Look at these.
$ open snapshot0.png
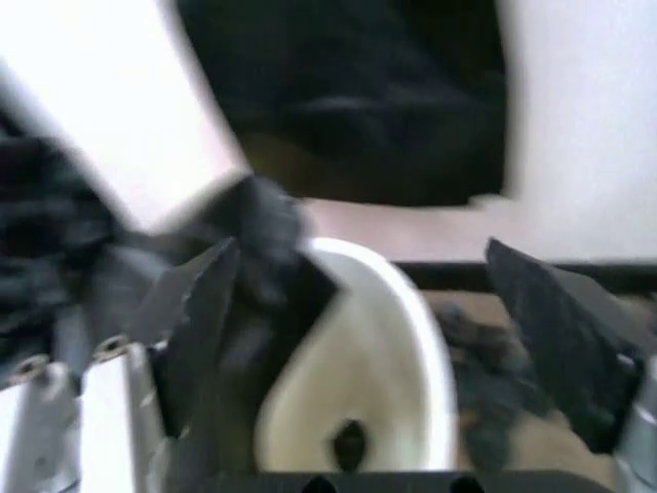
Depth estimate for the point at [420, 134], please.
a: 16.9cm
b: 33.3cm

b

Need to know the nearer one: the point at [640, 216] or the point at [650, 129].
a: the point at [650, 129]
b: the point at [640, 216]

a

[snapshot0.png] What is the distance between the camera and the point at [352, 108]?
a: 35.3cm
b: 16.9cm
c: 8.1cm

a

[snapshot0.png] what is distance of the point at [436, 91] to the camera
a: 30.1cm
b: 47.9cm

a

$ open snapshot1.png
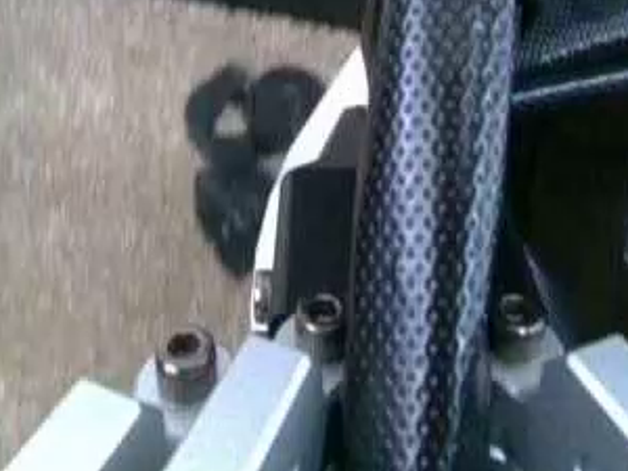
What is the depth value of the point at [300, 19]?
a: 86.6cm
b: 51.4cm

b

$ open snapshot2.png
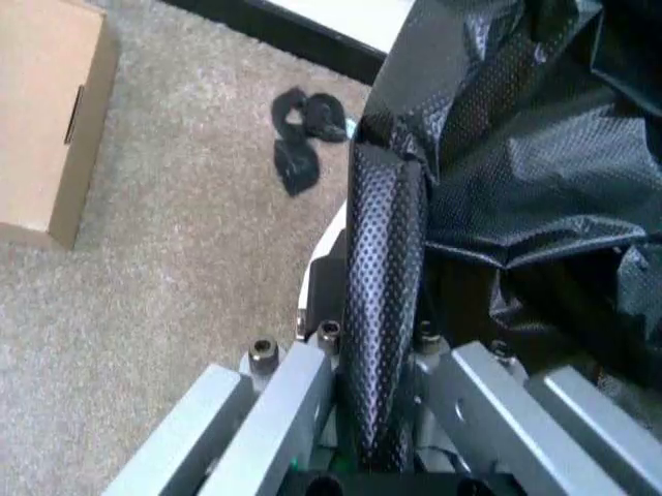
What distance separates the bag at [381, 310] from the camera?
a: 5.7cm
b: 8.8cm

b

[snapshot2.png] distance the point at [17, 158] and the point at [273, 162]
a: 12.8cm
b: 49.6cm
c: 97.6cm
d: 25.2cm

d

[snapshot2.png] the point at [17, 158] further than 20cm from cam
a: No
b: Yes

b

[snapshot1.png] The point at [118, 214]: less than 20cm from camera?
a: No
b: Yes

a

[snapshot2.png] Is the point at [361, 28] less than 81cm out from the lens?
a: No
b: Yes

b

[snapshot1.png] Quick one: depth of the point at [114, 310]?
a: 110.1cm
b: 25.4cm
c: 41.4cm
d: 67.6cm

c

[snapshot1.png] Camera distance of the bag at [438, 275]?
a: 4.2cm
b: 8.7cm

b

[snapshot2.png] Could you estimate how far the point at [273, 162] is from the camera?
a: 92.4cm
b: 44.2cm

b

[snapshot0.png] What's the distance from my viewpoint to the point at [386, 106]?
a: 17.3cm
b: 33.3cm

b

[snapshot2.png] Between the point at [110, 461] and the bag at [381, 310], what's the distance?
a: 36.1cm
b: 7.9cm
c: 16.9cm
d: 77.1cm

a

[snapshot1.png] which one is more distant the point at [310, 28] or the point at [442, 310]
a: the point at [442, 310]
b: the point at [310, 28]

b

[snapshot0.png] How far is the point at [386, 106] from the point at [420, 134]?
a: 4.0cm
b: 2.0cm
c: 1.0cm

a

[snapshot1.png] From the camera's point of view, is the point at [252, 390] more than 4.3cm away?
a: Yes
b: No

a

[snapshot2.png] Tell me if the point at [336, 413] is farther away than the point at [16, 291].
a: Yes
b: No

b

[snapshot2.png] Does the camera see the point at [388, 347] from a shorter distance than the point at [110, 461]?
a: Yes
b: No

a

